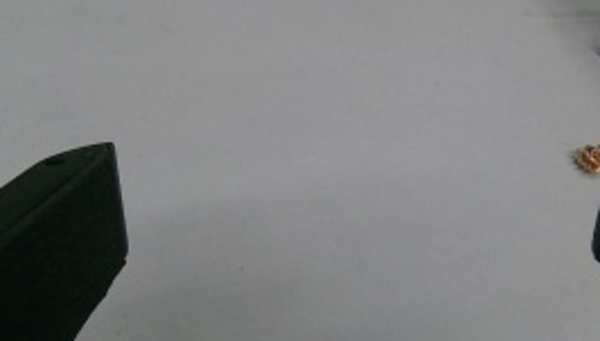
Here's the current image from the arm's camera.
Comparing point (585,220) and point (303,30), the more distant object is point (303,30).
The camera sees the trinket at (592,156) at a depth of 0.227 m.
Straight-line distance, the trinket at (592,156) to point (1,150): 0.254 m.
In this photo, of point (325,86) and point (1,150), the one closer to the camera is point (1,150).
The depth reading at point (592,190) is 0.222 m.
